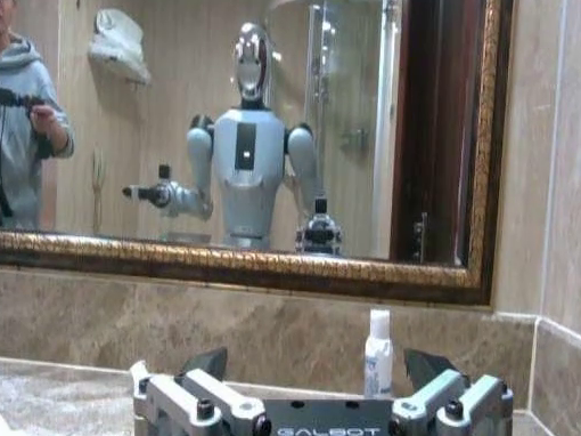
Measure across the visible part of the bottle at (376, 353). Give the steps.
Actual size ≈ 3.7 cm
Edge pixels: (364, 353), (392, 354)
Size in the image = √((392 - 364)² + (354 - 353)²) = 28 px
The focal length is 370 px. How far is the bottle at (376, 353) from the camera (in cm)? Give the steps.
Distance = focal length · actual size / size in the image = 370 · 3.7 / 28 = 48.9 cm
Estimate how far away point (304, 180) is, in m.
1.218
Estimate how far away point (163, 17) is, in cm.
202.8
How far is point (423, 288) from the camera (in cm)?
62.2
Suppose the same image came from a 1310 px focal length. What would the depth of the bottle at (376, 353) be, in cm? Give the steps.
Distance = focal length · actual size / size in the image = 1310 · 3.7 / 28 = 173.1 cm
